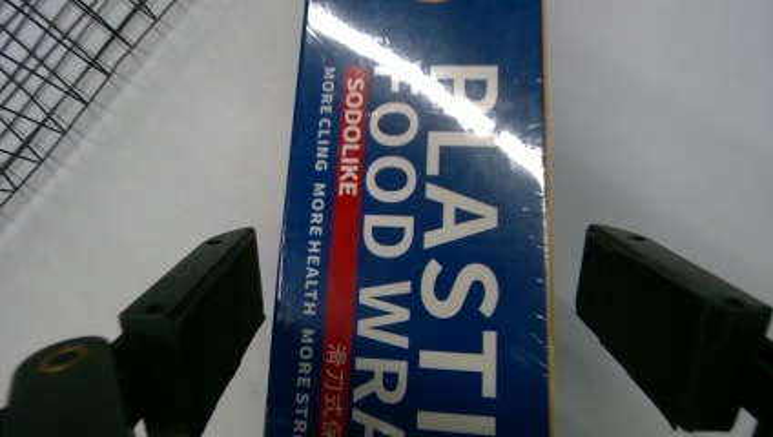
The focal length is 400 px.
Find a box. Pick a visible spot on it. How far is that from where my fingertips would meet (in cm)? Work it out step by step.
Where the fingertips would meet: pixel (417, 241), depth: about 11.2 cm
Box: pixel (429, 226), depth: about 7.3 cm
Forward = object depth - fingertip depth = 7.3 - 11.2 = -3.9 cm
Right of the fingertips: about -0.1 cm
Down from the fingertips: about -0.5 cm
Distance = sqrt(forward^2 + right^2 + down^2) = sqrt((-3.9)^2 + (-0.1)^2 + (-0.5)^2) = 3.9 cm
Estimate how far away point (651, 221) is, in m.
0.13
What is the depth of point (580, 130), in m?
0.13
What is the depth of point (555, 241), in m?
0.13
